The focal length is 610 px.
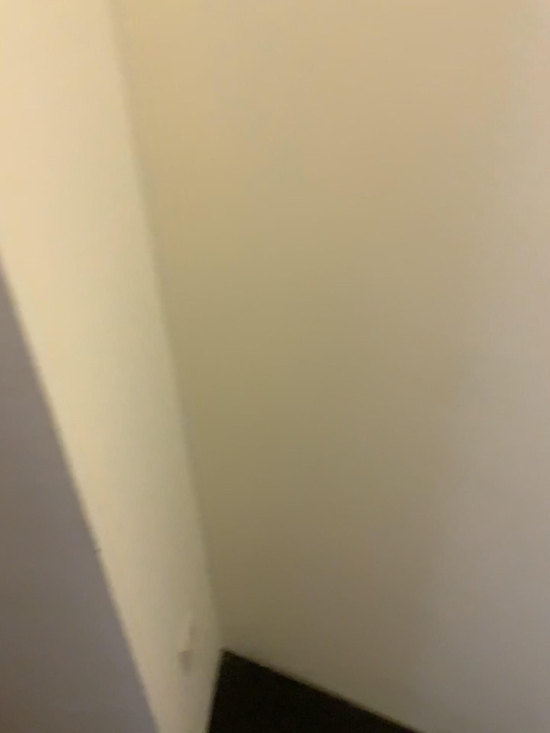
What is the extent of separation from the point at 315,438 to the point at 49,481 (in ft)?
1.48

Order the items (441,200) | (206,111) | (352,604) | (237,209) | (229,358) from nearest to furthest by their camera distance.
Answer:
(441,200) → (206,111) → (237,209) → (229,358) → (352,604)

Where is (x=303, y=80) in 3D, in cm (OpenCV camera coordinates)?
(3, -31, 68)

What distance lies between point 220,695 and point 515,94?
4.62 ft

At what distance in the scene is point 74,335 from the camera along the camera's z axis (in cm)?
65

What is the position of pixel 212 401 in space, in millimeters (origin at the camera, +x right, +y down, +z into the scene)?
(-107, 73, 1049)

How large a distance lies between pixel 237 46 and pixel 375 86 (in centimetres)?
17

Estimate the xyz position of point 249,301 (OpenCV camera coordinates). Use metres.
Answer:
(-0.04, -0.09, 0.89)

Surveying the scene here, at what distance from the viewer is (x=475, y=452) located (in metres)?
0.86

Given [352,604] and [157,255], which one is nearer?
[157,255]

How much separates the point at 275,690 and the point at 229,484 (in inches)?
25.2

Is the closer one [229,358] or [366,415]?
[366,415]

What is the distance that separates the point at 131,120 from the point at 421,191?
392 mm

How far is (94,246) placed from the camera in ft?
2.42

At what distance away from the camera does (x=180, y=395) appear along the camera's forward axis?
1072mm

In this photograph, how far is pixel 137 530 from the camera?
88 cm

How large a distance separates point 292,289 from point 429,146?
27 cm

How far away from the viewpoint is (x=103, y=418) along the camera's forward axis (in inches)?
27.8

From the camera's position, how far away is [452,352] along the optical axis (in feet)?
2.60

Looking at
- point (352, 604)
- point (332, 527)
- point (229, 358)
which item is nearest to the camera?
point (229, 358)

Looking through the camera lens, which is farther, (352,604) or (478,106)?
(352,604)

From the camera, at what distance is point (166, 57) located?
0.75m

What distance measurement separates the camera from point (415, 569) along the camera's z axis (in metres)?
1.05
